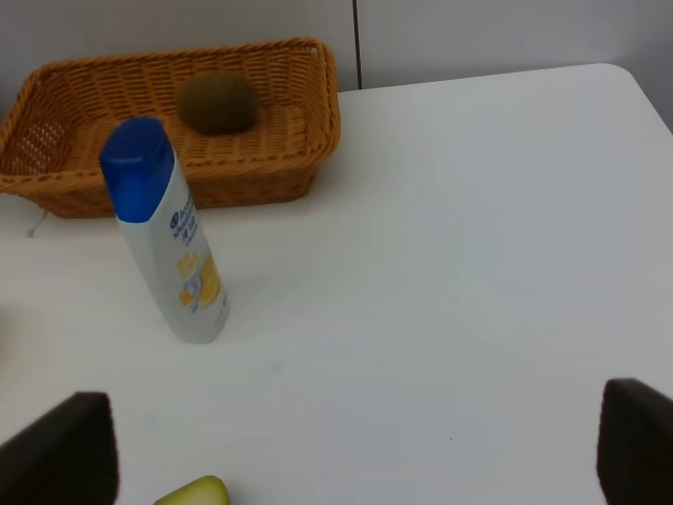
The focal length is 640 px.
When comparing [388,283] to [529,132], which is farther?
[529,132]

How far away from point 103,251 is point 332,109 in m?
0.23

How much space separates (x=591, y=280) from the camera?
0.49 metres

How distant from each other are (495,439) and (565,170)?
0.28 metres

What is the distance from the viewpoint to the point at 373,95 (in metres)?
0.70

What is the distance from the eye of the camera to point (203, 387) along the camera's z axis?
1.478 ft

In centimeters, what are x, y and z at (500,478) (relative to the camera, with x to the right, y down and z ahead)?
(9.7, 13.5, 38.9)

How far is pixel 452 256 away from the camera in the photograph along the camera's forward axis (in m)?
0.52

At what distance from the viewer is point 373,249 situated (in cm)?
53.1

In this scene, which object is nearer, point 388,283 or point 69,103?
point 388,283

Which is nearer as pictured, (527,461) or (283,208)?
(527,461)

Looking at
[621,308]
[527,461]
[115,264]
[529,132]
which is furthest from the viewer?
[529,132]

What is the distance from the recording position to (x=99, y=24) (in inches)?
26.26

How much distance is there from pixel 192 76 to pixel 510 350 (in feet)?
1.35

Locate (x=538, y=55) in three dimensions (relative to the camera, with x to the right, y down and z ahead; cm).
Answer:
(21.9, -21.7, 70.7)

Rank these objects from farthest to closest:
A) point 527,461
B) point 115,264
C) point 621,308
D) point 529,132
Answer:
point 529,132, point 115,264, point 621,308, point 527,461

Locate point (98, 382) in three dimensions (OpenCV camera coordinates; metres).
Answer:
(-0.172, 0.092, 0.461)

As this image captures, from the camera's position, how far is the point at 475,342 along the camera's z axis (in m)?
0.46

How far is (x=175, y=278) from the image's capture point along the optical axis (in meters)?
0.41

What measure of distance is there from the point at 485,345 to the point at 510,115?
0.956 ft

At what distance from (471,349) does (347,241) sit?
145 mm

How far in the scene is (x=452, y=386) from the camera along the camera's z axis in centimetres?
43.5

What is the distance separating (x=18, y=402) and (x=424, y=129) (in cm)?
43.0
